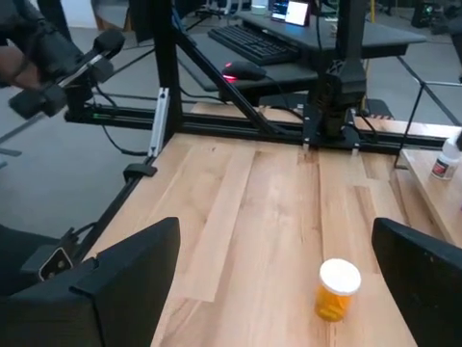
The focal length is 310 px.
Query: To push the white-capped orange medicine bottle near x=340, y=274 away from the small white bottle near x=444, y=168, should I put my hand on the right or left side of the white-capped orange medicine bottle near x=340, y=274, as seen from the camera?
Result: right
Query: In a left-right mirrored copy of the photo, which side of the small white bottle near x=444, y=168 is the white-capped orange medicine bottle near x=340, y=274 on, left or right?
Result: right
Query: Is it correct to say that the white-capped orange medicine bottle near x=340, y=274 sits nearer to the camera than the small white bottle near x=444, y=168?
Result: yes
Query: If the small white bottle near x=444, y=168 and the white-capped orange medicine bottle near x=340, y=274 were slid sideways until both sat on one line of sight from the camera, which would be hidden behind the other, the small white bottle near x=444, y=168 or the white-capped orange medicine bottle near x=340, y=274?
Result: the small white bottle
